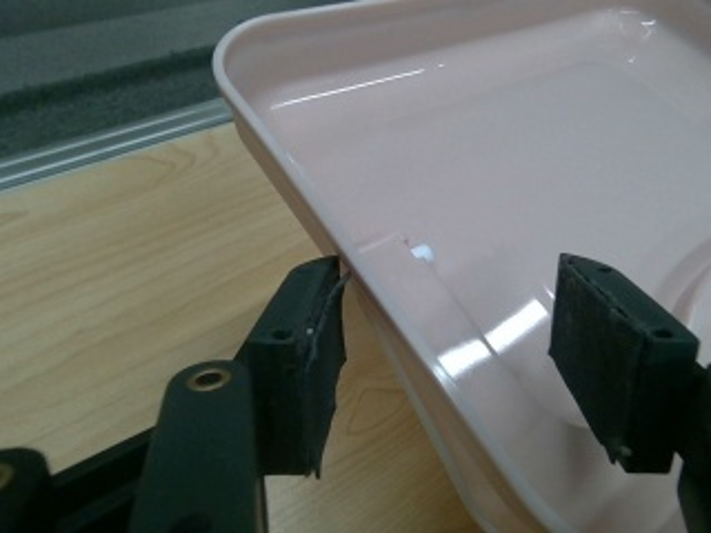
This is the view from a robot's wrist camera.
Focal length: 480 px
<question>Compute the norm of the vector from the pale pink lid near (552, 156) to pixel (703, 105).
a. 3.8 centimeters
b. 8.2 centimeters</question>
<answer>b. 8.2 centimeters</answer>
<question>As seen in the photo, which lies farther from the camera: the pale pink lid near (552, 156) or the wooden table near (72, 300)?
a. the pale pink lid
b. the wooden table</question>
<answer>b. the wooden table</answer>
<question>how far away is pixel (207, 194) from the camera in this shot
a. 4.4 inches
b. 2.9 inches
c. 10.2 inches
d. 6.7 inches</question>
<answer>c. 10.2 inches</answer>
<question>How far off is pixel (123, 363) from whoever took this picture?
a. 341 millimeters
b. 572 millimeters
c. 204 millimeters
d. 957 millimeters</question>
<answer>c. 204 millimeters</answer>
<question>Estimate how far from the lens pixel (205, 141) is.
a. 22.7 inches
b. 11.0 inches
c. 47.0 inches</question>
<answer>b. 11.0 inches</answer>
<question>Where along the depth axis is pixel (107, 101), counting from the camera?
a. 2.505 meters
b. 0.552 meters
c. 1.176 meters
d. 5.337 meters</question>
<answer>c. 1.176 meters</answer>
